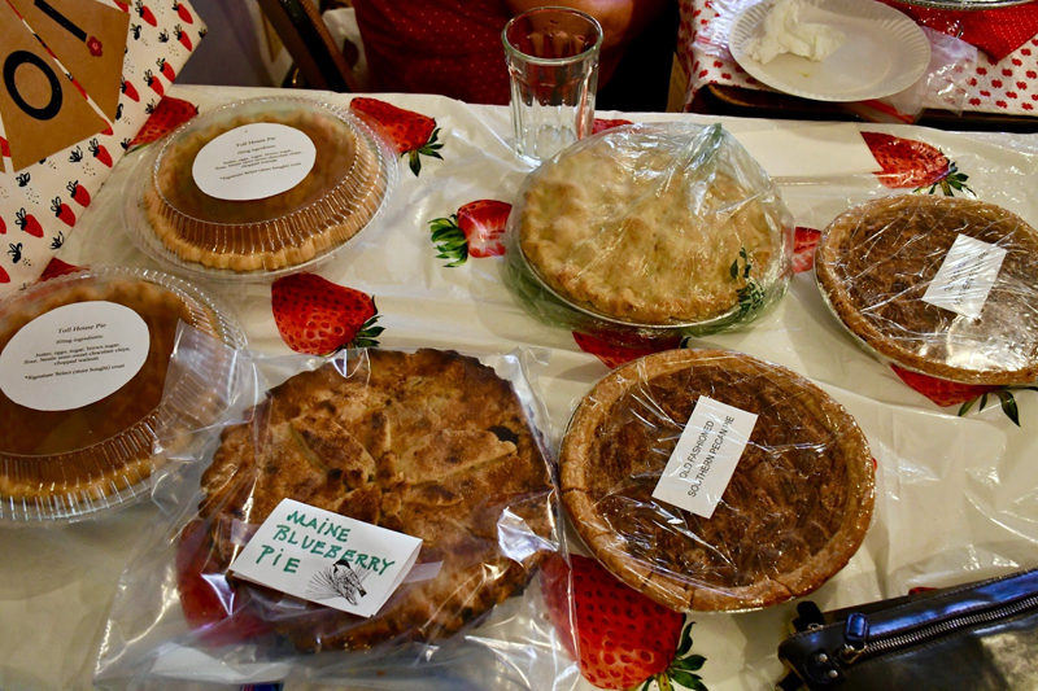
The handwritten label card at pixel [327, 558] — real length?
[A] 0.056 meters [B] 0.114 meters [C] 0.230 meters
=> [B]
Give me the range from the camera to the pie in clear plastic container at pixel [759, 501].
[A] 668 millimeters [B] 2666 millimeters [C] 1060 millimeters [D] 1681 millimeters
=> [A]
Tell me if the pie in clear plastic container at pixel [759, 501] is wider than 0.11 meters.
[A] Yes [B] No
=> [A]
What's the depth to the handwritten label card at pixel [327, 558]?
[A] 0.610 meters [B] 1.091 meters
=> [A]
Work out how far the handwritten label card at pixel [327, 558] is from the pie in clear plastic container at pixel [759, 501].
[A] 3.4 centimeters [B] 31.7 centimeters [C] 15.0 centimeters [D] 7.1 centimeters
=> [B]
